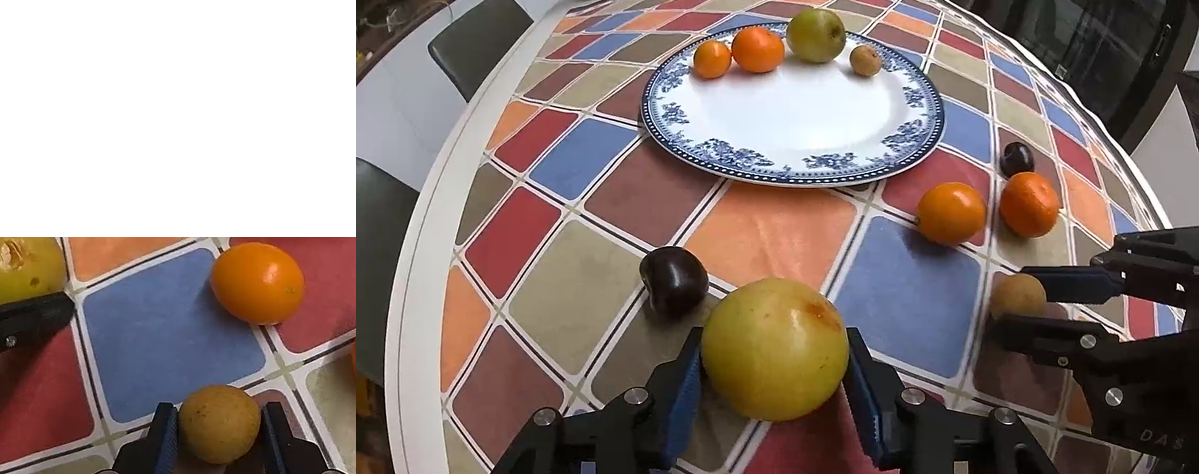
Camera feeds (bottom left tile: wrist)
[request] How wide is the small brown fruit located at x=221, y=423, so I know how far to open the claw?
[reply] About 2.6 centimeters
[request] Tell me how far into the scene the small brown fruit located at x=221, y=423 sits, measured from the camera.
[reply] About 10.6 centimeters
